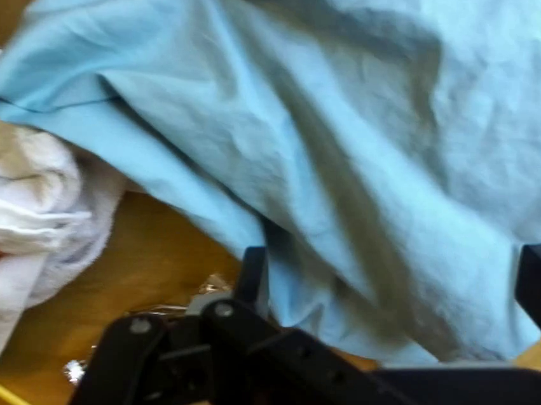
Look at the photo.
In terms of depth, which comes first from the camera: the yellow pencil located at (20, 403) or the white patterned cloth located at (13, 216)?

the white patterned cloth

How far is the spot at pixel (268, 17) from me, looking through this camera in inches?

9.1 in

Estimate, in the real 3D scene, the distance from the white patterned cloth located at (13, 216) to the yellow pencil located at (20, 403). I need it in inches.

8.5 in

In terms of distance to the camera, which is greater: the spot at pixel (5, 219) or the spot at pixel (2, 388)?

the spot at pixel (2, 388)

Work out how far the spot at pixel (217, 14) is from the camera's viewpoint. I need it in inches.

9.2 in

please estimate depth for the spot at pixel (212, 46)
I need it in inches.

9.3 in

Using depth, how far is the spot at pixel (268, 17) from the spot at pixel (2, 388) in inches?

14.2 in

